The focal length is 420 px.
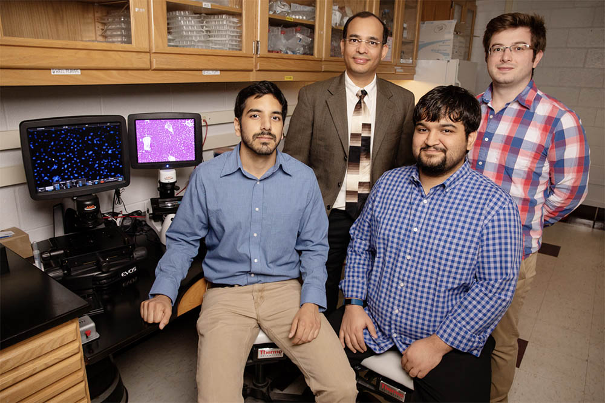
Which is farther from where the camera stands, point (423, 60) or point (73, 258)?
point (423, 60)

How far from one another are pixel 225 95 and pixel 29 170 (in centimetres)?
128

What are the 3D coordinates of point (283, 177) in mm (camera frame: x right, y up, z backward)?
(-75, 95, -1653)

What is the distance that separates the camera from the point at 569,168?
163cm

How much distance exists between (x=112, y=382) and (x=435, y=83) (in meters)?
3.29

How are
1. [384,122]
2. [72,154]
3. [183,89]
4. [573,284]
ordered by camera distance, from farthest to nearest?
[573,284] → [183,89] → [384,122] → [72,154]

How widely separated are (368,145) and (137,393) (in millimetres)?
1583

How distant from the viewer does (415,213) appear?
5.07 feet

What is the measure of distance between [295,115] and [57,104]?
1036 mm

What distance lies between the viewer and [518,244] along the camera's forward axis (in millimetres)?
1438

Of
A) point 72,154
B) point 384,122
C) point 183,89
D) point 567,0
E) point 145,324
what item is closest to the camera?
point 145,324

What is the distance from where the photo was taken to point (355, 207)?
2.00 metres

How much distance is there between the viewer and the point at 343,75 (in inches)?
79.2

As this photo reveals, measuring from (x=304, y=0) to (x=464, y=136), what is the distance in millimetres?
1323

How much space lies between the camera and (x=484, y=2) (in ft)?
15.0

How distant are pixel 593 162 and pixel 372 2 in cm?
310

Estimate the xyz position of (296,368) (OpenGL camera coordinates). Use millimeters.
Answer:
(-32, -845, -2133)

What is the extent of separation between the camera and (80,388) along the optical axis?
4.19ft

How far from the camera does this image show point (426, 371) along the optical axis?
141 cm

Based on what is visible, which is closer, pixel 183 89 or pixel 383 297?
pixel 383 297

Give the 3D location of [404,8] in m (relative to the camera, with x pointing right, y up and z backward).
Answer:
(0.76, 1.45, -3.17)

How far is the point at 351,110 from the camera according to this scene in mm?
1979

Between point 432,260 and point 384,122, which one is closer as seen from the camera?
point 432,260
